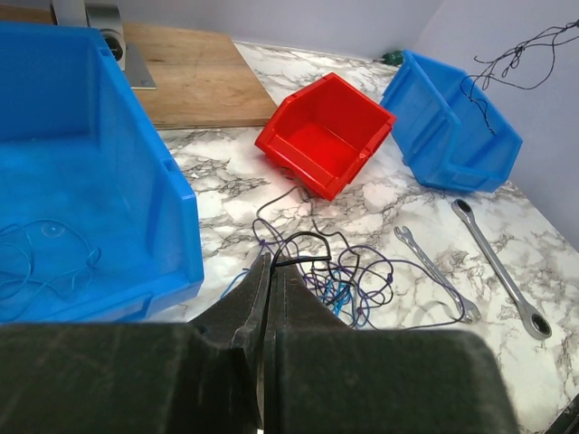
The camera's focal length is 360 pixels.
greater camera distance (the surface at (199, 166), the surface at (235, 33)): the surface at (235, 33)
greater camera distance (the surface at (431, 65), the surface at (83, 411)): the surface at (431, 65)
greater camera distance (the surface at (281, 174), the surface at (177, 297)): the surface at (281, 174)
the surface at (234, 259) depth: 35.3 cm
